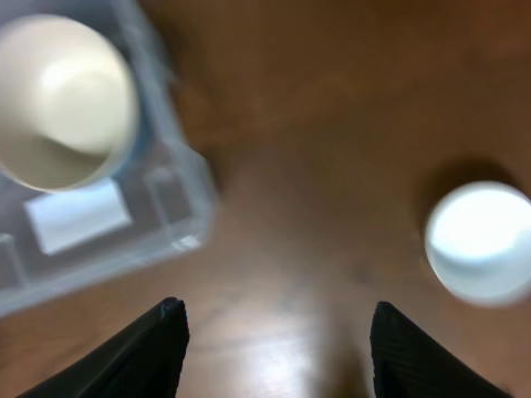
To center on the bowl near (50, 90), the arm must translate left.
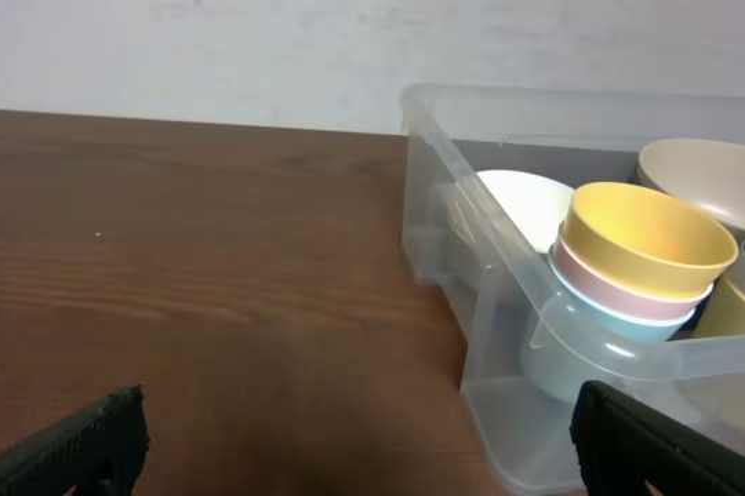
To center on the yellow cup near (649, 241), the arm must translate right.
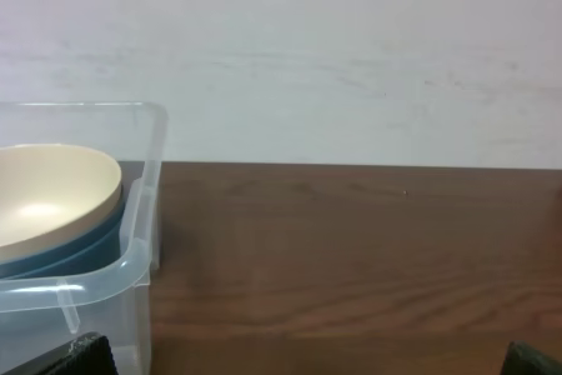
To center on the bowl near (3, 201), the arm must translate left.
